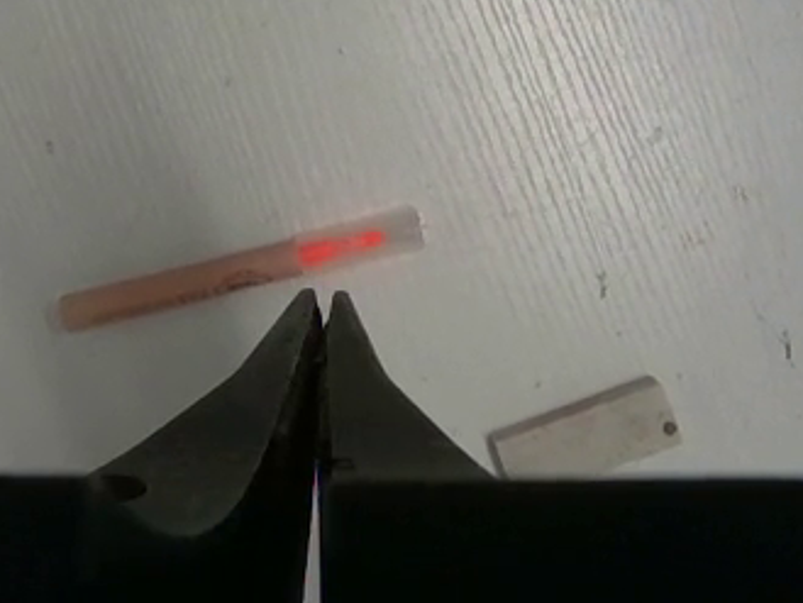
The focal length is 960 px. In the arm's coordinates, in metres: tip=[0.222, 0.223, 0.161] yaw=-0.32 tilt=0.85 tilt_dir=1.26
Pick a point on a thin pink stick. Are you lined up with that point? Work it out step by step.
Thin pink stick: pixel (240, 267)
Spot straight below the gripper: (346, 245)
Error right in the image ≈ -0.033 m
Error up in the image ≈ -0.007 m
Image right, in the arm's axes = (cos(yaw), sin(yaw)) = (cos(-0.32), sin(-0.32)) = (0.949, -0.315)
Image up, in the arm's axes = (-sin(yaw), cos(yaw)) = (0.315, 0.949)
Move = error right × image right + error up × image up = -0.033 × (0.949, -0.315) + (-0.007) × (0.315, 0.949) = (-0.034, 0.004) m
Target = tip + move = (0.222, 0.223) + (-0.034, 0.004) = (0.188, 0.227) m
Distance to move = √((-0.034)² + 0.004²) = 0.034 m
Lined up (within 0.02 m)? 0.034 ≥ 0.02, so no
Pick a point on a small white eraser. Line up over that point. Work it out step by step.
Small white eraser: pixel (584, 428)
Spot straight below the gripper: (346, 245)
Error right in the image ≈ 0.073 m
Error up in the image ≈ -0.055 m
Image right, in the arm's axes = (cos(yaw), sin(yaw)) = (cos(-0.32), sin(-0.32)) = (0.949, -0.315)
Image up, in the arm's axes = (-sin(yaw), cos(yaw)) = (0.315, 0.949)
Move = error right × image right + error up × image up = 0.073 × (0.949, -0.315) + (-0.055) × (0.315, 0.949) = (0.052, -0.075) m
Target = tip + move = (0.222, 0.223) + (0.052, -0.075) = (0.274, 0.148) m
Distance to move = √(0.052² + (-0.075)²) = 0.091 m
Lined up to begin with (within 0.02 m)? 0.091 ≥ 0.02, so no
